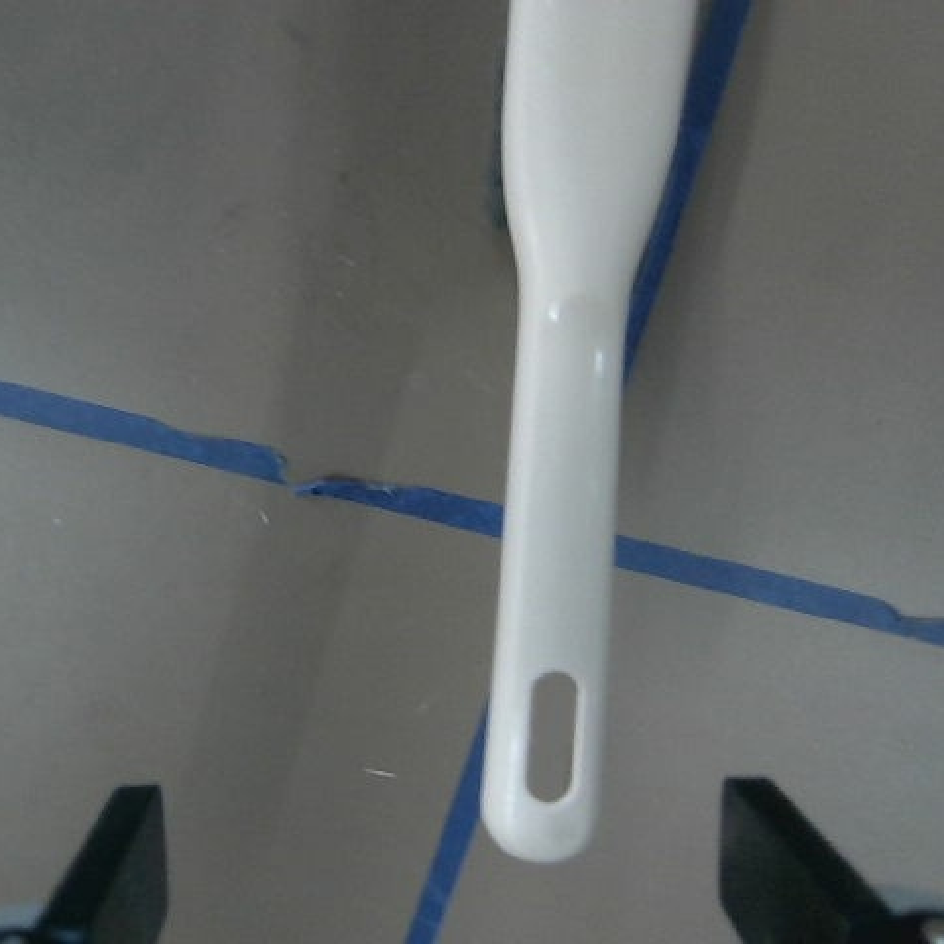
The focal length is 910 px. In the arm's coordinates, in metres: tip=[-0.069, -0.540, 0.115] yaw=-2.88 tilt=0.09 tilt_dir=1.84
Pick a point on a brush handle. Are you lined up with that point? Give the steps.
Brush handle: pixel (594, 67)
Spot straight below the gripper: (410, 595)
Offset right in the picture ≈ 0.036 m
Offset up in the picture ≈ 0.135 m
Picture right, in the arm's axes = (cos(yaw), sin(yaw)) = (cos(-2.88), sin(-2.88)) = (-0.966, -0.259)
Picture up, in the arm's axes = (-sin(yaw), cos(yaw)) = (0.259, -0.966)
Move = offset right × picture right + offset up × picture up = 0.036 × (-0.966, -0.259) + 0.135 × (0.259, -0.966) = (0.000, -0.140) m
New position = tip + move = (-0.069, -0.540) + (0.000, -0.140) = (-0.069, -0.680) m
Distance to move = √(0.000² + (-0.140)²) = 0.140 m
Lined up (within 0.02 m)? 0.140 ≥ 0.02, so no
